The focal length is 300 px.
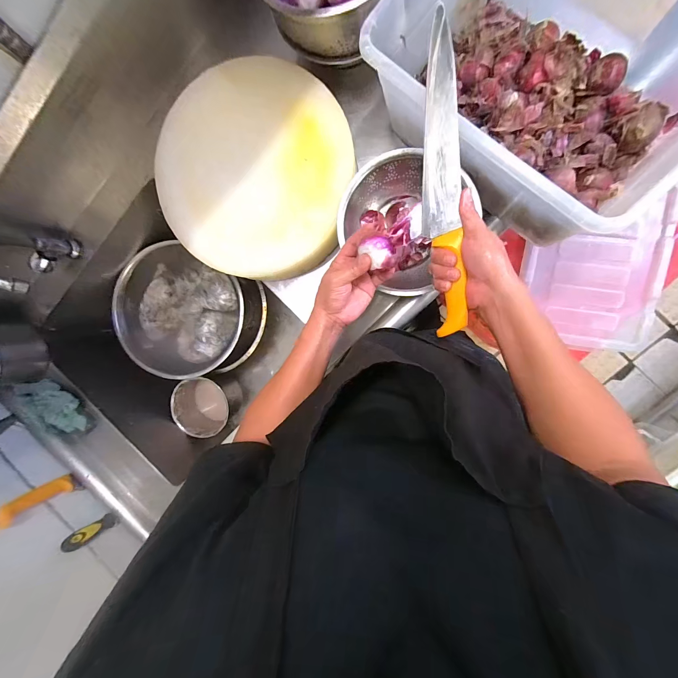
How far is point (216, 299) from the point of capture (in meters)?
0.761

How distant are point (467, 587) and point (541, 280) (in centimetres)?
78.2

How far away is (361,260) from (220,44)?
585 millimetres

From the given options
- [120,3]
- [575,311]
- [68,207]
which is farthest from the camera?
[575,311]

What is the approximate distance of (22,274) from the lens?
62.5 centimetres

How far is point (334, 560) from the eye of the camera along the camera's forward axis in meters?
0.179

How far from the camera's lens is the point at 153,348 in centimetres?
82.0

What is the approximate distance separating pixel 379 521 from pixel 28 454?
2.775 feet

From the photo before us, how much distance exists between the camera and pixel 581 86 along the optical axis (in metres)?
0.466

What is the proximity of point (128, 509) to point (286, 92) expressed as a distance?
0.912 meters

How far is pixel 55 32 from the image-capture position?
0.447 meters

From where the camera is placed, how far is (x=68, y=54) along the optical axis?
0.462m

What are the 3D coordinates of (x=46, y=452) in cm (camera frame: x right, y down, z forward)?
(-67.1, 26.1, 68.8)

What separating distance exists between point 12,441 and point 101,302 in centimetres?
34.4

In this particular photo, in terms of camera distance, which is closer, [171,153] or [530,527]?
[530,527]

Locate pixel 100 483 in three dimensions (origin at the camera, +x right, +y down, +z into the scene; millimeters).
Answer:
(-538, 324, 675)

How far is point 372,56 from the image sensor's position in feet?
1.309

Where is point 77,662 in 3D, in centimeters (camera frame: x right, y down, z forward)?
(-13.4, 16.6, 15.4)

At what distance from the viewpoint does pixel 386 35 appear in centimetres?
42.1

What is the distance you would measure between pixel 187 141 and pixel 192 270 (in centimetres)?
32.3

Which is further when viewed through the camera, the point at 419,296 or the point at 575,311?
the point at 575,311

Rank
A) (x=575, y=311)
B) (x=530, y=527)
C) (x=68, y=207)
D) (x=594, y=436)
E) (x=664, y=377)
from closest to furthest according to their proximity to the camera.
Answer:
(x=530, y=527) → (x=594, y=436) → (x=68, y=207) → (x=575, y=311) → (x=664, y=377)

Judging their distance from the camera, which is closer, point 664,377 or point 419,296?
point 419,296
